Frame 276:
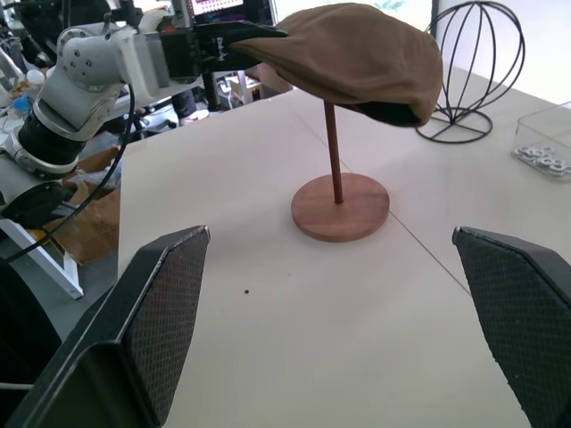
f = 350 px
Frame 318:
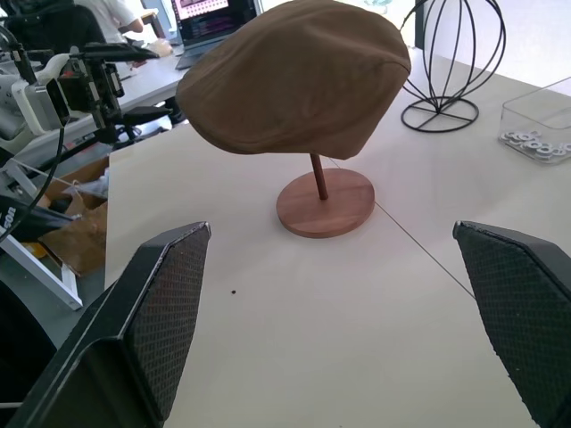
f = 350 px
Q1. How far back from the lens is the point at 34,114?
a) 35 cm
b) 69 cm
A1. a

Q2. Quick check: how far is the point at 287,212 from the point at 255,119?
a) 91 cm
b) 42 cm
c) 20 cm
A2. c

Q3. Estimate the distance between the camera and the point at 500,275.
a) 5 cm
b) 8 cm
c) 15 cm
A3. b

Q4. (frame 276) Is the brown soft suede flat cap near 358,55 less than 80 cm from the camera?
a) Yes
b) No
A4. a

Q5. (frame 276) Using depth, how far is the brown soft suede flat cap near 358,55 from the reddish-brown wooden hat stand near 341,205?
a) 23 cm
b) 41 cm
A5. a

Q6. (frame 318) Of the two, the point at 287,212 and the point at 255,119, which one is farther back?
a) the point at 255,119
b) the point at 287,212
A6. b

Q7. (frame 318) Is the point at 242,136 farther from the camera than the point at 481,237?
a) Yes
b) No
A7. a

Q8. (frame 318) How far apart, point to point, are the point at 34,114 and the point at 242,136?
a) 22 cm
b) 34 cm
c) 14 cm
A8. a

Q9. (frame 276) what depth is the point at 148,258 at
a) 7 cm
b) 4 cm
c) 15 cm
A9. a

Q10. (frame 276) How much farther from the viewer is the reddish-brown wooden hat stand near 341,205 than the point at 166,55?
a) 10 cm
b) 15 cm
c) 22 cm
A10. c

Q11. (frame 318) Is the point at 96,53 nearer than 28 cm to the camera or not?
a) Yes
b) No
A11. b

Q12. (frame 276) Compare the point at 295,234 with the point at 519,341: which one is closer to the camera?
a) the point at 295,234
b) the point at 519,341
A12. b

